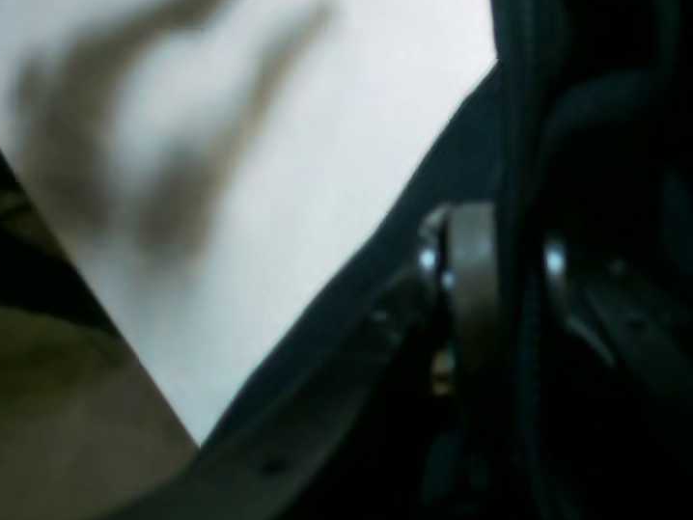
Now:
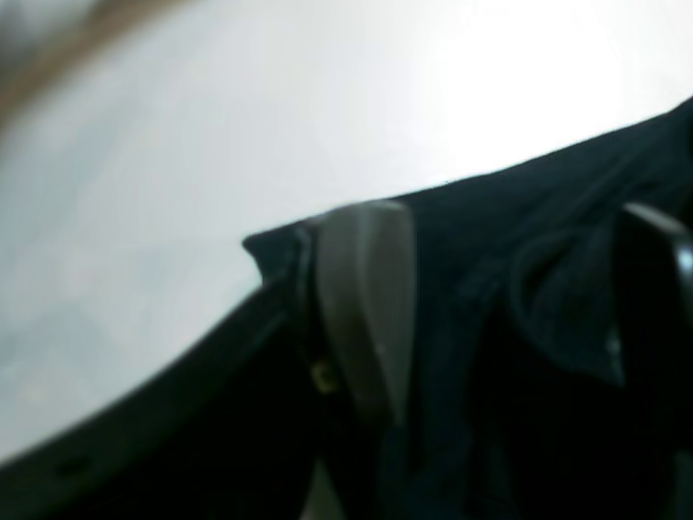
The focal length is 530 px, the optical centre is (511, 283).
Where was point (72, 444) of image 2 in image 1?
on the gripper
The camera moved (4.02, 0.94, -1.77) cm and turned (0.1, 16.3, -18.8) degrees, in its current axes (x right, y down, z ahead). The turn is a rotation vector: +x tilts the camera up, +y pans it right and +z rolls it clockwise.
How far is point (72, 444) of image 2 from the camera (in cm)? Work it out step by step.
Same point in image 1: it moves with the camera, so can't triangulate
Depth ≈ 5.6 cm
